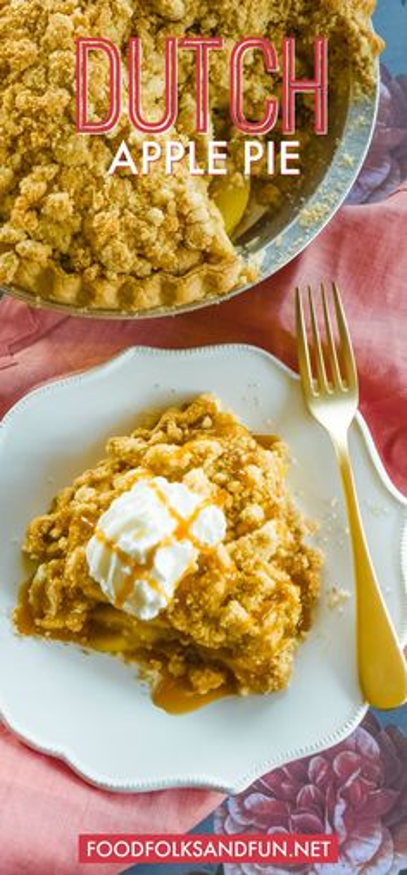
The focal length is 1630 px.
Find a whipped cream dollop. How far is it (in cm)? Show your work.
Position in the image: (152, 544)
Endpoints: (106, 594), (195, 494)
Span in the image = √((195 − 106)² + (594 − 494)²) = 134 px
True span ≈ 5.6 cm
Distance = focal length × true span / span in the image = 1630 × 5.6 / 134 = 68.1 cm
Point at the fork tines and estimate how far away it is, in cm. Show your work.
Position in the image: (325, 346)
Endpoints: (321, 283), (331, 392)
Span in the image = √((331 − 321)² + (392 − 283)²) = 109 px
True span ≈ 5.0 cm
Distance = focal length × true span / span in the image = 1630 × 5.0 / 109 = 74.8 cm
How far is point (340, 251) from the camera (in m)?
0.77
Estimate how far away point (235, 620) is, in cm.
68.5
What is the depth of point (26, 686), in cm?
71.7
